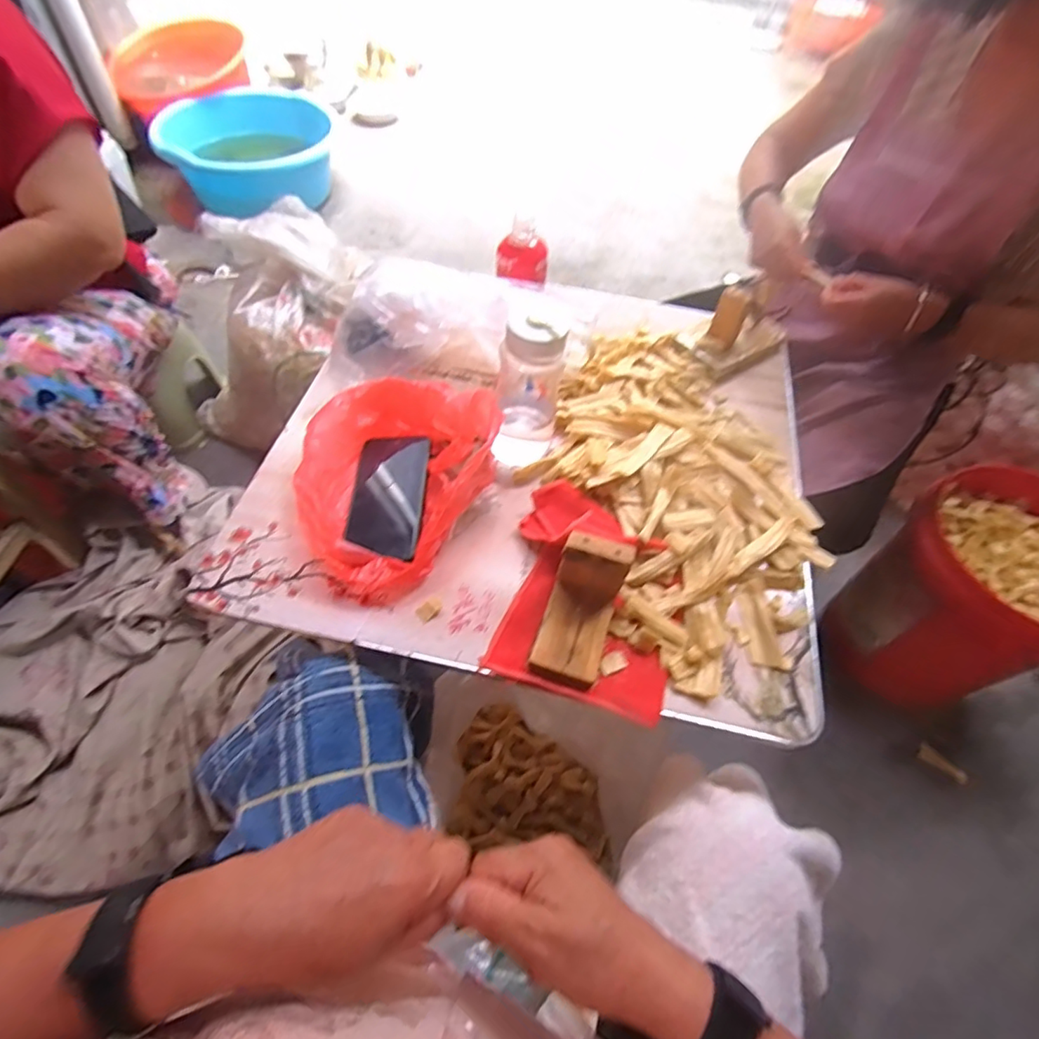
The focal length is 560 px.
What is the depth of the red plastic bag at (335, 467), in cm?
58.7
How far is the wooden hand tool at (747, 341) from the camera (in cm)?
75.4
